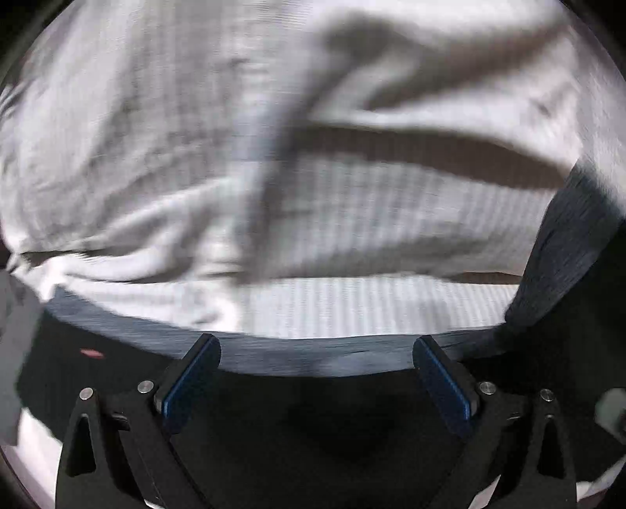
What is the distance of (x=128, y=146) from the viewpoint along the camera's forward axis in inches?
5.44

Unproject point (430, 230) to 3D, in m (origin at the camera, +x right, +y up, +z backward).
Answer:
(0.093, 0.029, -0.178)

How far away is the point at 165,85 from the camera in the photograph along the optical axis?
0.386ft

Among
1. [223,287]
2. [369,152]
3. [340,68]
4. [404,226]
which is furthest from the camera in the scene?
[223,287]

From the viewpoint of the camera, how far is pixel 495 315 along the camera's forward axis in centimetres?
23.0

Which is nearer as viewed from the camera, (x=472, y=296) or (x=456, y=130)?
(x=456, y=130)

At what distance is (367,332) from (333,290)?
0.184ft

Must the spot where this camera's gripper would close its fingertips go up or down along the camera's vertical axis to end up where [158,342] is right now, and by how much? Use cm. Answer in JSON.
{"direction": "down", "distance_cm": 3.7}

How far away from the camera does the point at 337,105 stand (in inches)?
4.75

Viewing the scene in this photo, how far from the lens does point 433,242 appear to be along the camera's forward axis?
0.618 ft

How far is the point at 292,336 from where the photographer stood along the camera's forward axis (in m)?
0.231

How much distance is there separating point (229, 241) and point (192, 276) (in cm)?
7.7

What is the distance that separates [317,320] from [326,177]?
13.8 cm

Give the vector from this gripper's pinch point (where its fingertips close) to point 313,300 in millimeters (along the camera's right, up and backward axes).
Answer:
(-2, -1, -118)

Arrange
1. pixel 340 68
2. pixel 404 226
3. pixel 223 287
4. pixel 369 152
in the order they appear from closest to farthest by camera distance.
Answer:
pixel 340 68
pixel 369 152
pixel 404 226
pixel 223 287

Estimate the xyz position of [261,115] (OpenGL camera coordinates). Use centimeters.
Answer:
(-3.4, 9.7, -13.2)

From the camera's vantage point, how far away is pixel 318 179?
17.1cm

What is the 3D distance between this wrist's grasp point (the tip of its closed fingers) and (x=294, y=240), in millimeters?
103

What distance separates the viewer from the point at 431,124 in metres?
0.118

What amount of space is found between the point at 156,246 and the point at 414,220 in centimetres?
23.8

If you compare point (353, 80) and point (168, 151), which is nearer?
point (353, 80)

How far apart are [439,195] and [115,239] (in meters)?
0.320

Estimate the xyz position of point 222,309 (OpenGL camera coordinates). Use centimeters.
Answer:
(-9.8, -4.7, -24.1)

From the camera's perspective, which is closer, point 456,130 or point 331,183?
point 456,130

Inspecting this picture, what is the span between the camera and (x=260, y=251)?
0.224m

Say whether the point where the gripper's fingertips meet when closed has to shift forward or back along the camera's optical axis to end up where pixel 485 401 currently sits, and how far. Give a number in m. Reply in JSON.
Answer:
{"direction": "back", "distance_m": 0.076}

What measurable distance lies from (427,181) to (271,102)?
0.396 ft
